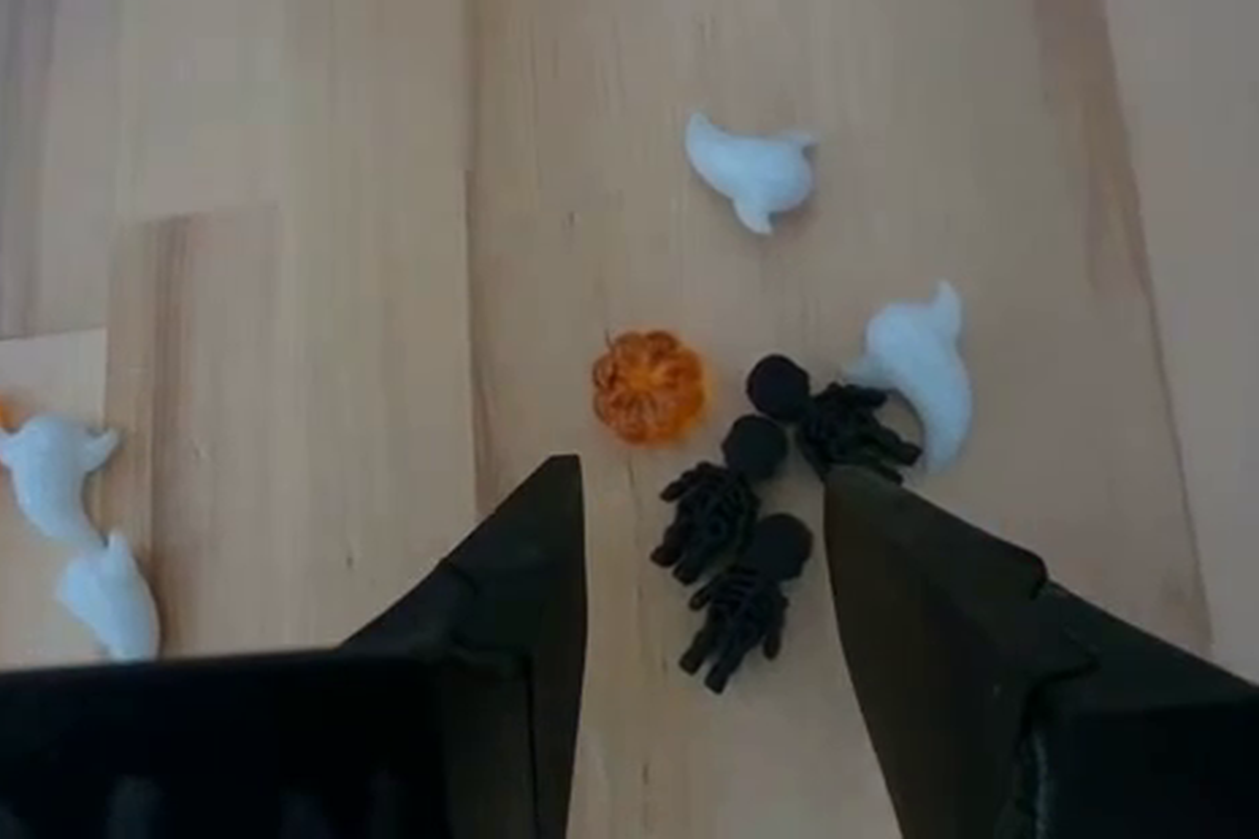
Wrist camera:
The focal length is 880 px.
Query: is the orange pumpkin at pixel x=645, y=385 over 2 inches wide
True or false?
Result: false
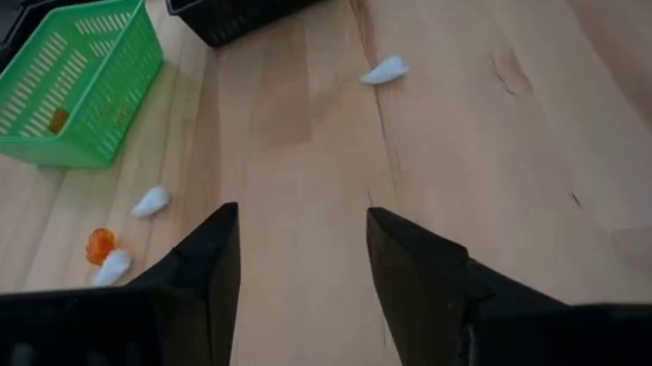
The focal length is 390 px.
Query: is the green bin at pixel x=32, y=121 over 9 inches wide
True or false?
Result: false
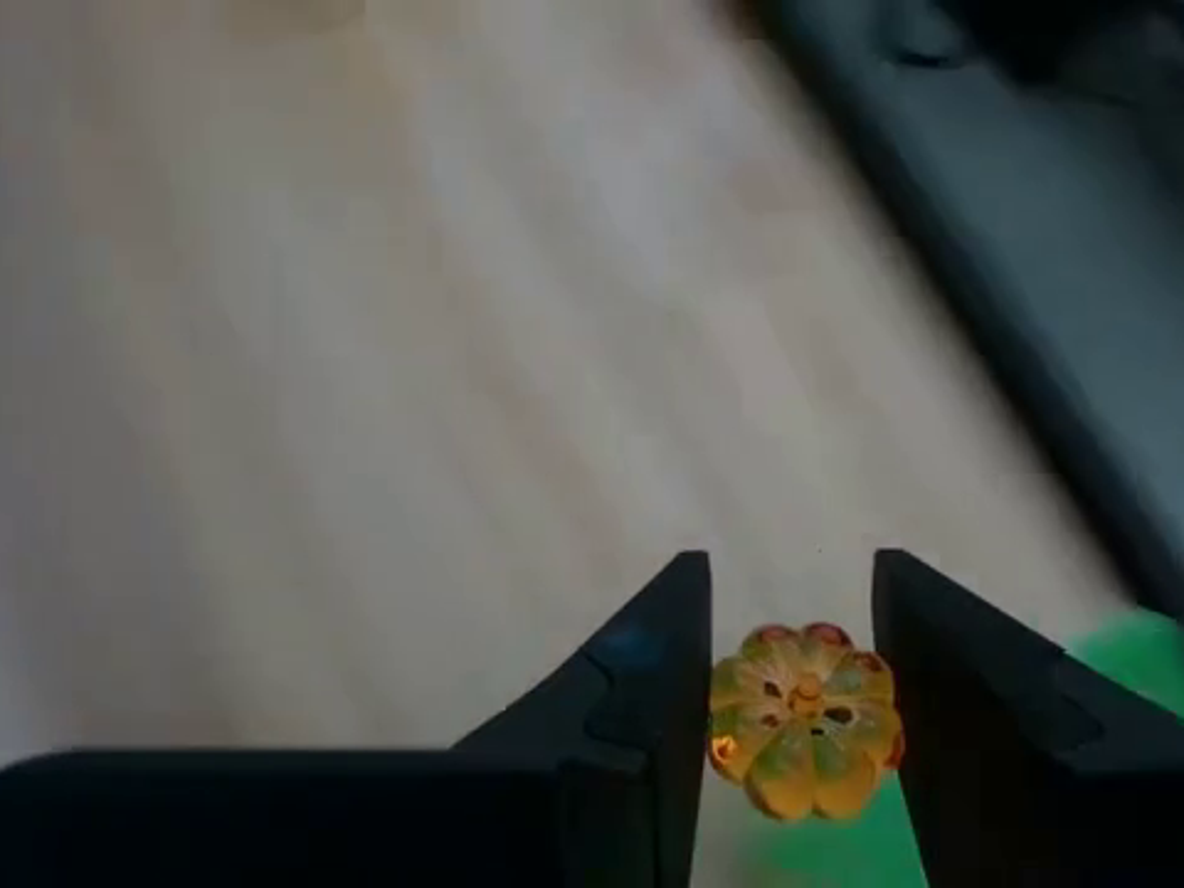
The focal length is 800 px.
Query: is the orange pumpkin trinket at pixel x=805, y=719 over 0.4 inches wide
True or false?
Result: true
